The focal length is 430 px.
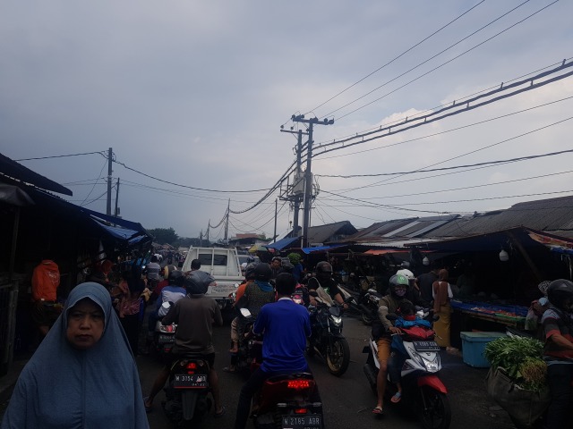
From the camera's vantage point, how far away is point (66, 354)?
6.74 feet

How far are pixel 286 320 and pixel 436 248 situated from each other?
6.92 m

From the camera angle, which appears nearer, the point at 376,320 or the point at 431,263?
the point at 376,320

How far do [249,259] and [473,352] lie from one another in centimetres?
1981

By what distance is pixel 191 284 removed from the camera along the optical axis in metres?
4.88

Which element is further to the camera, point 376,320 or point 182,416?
point 376,320

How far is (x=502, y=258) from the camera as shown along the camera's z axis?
368 inches

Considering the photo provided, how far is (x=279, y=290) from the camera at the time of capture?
447cm

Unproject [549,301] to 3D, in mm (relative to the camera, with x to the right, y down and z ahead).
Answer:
(2778, 923, 4535)

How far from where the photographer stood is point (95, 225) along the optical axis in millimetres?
10047

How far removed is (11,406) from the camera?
1915mm

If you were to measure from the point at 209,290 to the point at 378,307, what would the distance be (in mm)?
6299

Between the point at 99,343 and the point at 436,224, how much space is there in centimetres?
1829

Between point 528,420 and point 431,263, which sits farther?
point 431,263

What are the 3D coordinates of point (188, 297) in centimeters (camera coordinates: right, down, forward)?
(-112, 95, 490)

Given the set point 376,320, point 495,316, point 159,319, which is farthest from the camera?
point 495,316

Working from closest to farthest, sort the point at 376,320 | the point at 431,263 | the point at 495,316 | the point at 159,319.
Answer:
1. the point at 376,320
2. the point at 159,319
3. the point at 495,316
4. the point at 431,263

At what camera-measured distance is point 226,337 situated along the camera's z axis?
30.3 feet

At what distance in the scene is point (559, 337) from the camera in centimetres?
410

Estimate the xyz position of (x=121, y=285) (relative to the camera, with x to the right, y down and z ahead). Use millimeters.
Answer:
(-2776, 1196, 7207)

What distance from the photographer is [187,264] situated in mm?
12859

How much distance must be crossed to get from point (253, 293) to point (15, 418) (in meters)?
4.59

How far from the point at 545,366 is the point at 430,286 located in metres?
5.92
